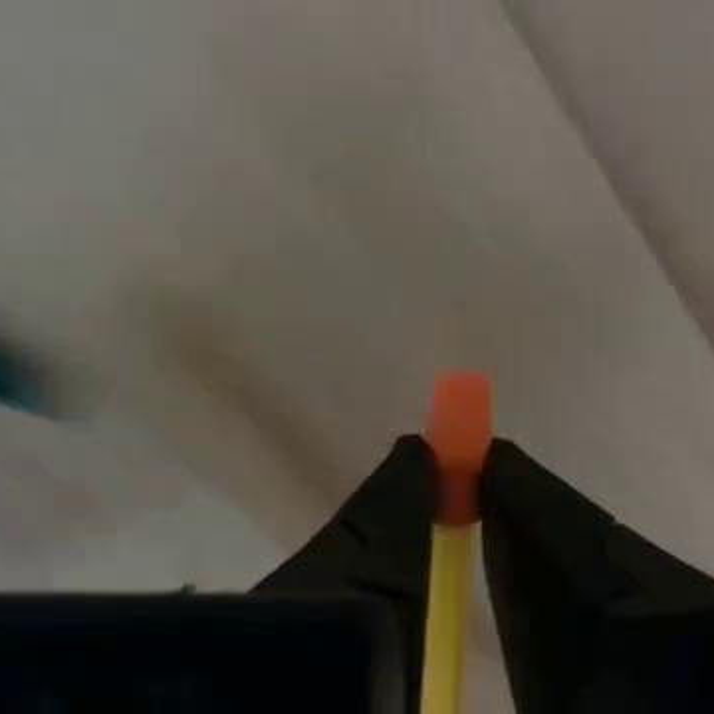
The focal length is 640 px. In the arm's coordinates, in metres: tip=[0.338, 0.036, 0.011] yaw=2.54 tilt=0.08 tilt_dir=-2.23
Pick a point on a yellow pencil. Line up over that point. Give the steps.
Yellow pencil: pixel (449, 576)
Where the gripper would land: (456, 426)
Offset right in the picture: about -0.004 m
Offset up in the picture: about -0.012 m
Picture right, in the arm's axes = (cos(yaw), sin(yaw)) = (cos(2.54), sin(2.54)) = (-0.824, 0.566)
Picture up, in the arm's axes = (-sin(yaw), cos(yaw)) = (-0.566, -0.824)
Move = offset right * picture right + offset up * picture up = -0.004 * (-0.824, 0.566) + (-0.012) * (-0.566, -0.824) = (0.010, 0.008) m
Goal = tip + move = (0.338, 0.036) + (0.010, 0.008) = (0.348, 0.044) m
Length of the move = sqrt(0.010^2 + 0.008^2) = 0.013 m
Lined up to begin with (within 0.02 m)? 0.013 < 0.02, so yes
